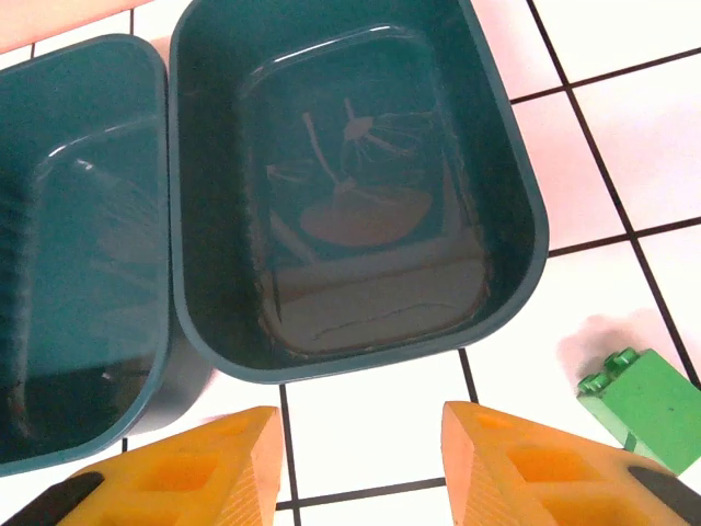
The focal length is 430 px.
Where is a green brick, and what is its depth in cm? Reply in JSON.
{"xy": [639, 397], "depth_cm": 17.5}
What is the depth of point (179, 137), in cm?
22.5
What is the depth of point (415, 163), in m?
0.26
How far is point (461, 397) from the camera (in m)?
0.22
